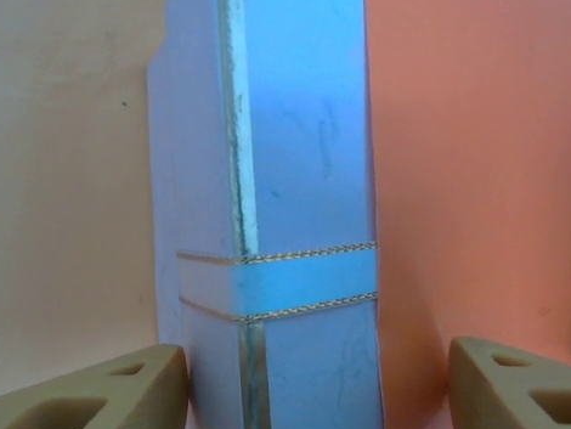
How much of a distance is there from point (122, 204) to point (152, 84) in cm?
3.4

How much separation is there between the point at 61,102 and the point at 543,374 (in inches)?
4.91

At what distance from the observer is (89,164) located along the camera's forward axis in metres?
0.128

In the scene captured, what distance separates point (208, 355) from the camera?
0.087 m

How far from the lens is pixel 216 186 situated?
7.8cm

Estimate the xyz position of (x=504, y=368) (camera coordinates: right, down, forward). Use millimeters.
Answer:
(36, 25, 76)

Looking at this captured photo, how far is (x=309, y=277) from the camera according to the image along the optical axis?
0.079 m

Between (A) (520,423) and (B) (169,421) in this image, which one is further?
(B) (169,421)

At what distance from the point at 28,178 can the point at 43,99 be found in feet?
0.068

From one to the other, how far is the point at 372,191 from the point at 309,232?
0.051ft

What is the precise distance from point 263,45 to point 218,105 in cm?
1.2

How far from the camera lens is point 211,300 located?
84 mm

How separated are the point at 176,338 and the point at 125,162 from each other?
0.170 feet

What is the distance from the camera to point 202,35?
3.06 inches

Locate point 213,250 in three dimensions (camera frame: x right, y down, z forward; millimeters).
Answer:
(-12, 6, 81)

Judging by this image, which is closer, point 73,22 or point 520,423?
point 520,423

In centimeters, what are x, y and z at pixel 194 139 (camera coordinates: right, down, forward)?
(-1.7, -1.4, 8.7)

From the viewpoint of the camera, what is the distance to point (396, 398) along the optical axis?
0.094m

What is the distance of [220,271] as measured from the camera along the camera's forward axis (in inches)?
3.10

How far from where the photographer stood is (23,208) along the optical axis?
122 millimetres

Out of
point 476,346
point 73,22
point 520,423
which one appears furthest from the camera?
point 73,22

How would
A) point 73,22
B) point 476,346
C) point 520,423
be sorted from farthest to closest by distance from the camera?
point 73,22 → point 476,346 → point 520,423
